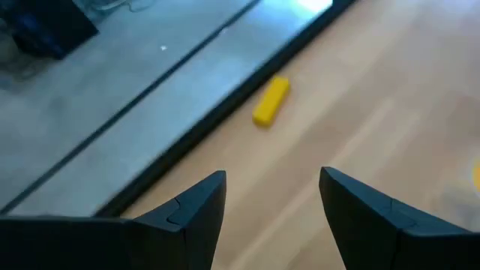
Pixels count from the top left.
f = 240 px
The maximum extent of the yellow block at [275, 93] is roughly 3.1 inches.
